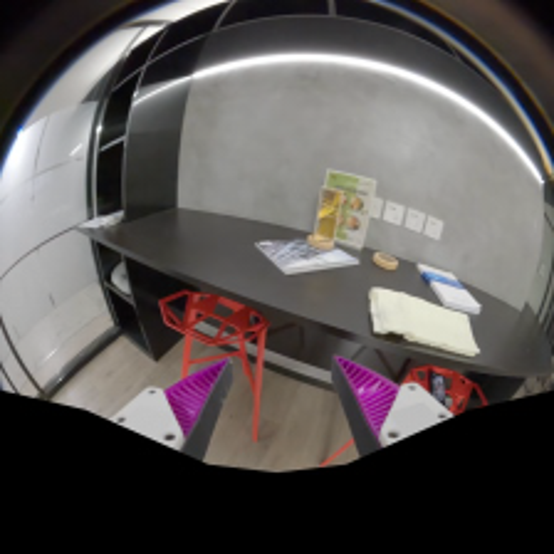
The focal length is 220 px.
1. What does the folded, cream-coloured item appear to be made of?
Soft fabric
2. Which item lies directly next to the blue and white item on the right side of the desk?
The folded cream cloth lies next to the blue and white item.
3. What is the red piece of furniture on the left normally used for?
It is normally used for sitting on.
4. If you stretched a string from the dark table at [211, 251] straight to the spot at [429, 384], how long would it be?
about 0.947 meters
